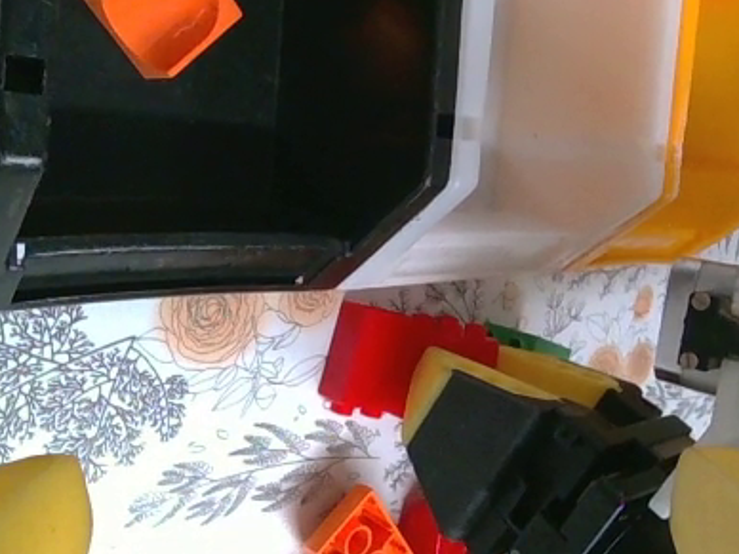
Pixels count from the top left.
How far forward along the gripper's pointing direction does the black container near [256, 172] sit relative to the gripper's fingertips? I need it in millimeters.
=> 167
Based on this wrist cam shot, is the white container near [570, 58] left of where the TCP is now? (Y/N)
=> N
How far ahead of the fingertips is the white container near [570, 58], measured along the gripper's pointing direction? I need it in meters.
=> 0.23
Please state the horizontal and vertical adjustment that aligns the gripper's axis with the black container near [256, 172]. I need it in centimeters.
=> left: 4; down: 3
